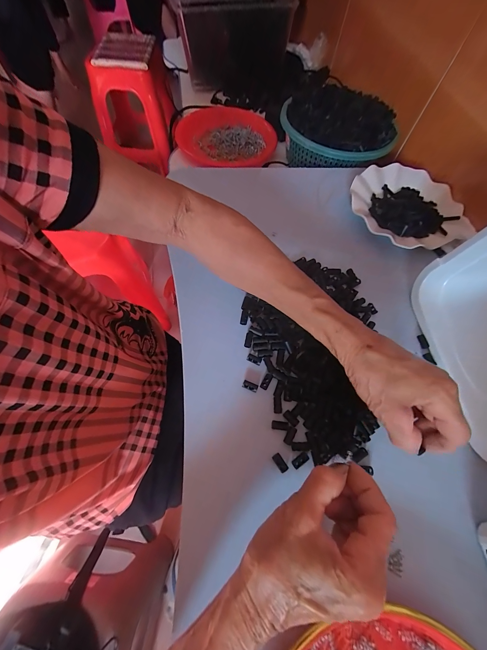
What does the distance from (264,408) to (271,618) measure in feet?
0.521

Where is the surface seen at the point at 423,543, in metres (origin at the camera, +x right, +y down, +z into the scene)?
(0.184, 0.223, 0.256)

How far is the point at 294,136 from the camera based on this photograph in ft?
1.590

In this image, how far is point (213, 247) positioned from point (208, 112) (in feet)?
2.282

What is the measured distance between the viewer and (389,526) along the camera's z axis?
0.167 meters

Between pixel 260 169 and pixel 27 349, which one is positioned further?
pixel 260 169

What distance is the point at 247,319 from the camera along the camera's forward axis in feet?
1.087

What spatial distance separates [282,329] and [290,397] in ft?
0.278

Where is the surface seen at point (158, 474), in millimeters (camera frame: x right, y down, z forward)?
(-134, 235, 396)

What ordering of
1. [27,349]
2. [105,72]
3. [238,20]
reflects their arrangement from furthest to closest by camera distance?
[105,72] → [238,20] → [27,349]

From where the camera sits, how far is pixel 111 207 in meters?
0.202

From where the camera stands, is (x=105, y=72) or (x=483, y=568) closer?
(x=483, y=568)

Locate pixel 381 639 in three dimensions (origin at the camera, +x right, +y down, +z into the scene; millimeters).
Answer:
(115, 261, 209)

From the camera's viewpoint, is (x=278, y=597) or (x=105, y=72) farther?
(x=105, y=72)

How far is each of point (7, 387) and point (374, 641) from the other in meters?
0.349

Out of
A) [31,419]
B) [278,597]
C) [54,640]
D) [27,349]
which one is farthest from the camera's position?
[54,640]

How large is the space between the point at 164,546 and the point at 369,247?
97.7 cm

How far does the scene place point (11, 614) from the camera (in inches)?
18.71

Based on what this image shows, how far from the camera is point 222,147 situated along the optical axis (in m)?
0.600

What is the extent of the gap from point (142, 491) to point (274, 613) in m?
0.273

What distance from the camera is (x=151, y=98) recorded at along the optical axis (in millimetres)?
1261

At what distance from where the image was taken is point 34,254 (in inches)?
7.24

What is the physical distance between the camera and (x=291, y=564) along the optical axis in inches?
6.14
